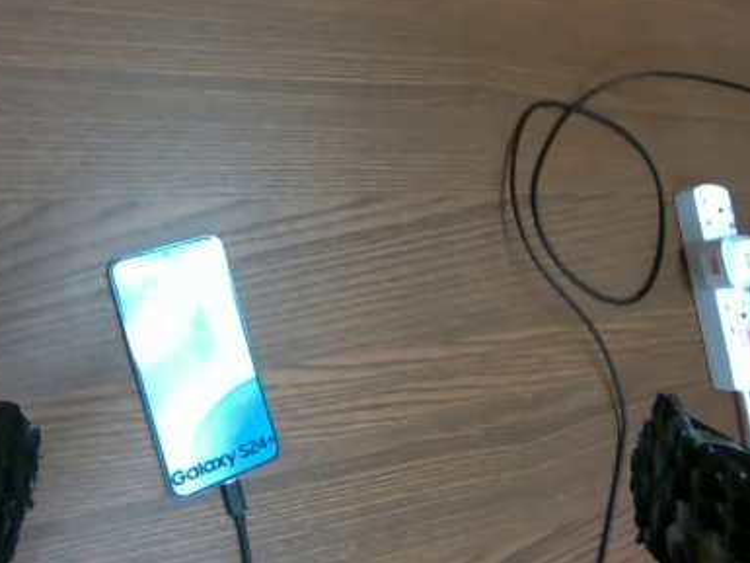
At full length, the phone measures close to 16 centimetres.
